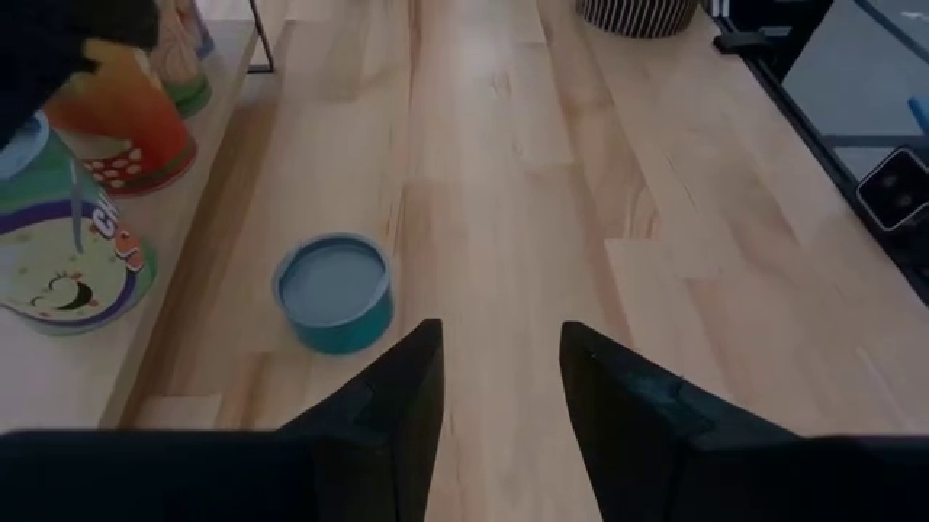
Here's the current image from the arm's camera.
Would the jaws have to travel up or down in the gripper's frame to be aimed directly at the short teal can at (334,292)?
Down.

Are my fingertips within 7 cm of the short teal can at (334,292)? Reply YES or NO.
NO.

